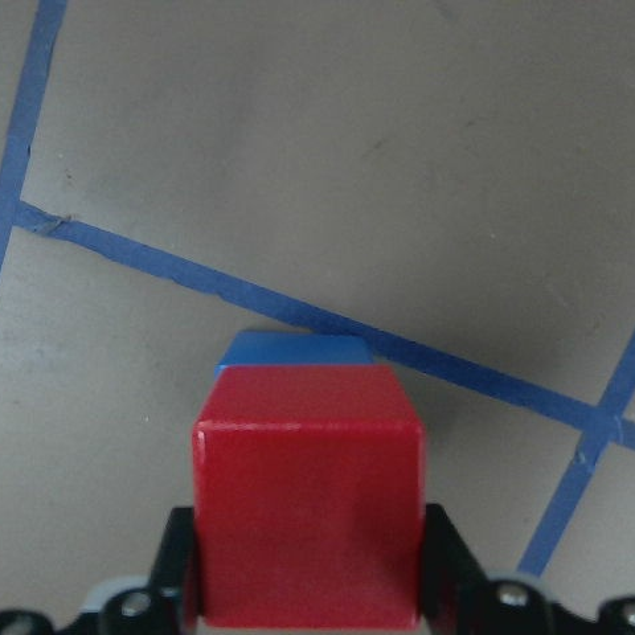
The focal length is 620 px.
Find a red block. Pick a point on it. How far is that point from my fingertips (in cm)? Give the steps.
Where the fingertips would meet: pixel (304, 539), depth ~ 16.0 cm
Red block: pixel (307, 450), depth ~ 13.3 cm
Forward = object depth - fingertip depth = 13.3 - 16.0 = -2.7 cm
Right of the fingertips ~ -0.1 cm
Down from the fingertips ~ -2.9 cm
Distance = sqrt(forward**2 + right**2 + down**2) = sqrt((-2.7)**2 + (-0.1)**2 + (-2.9)**2) = 4.0 cm
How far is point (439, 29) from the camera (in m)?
0.207
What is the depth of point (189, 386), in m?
0.238
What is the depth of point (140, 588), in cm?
11.8
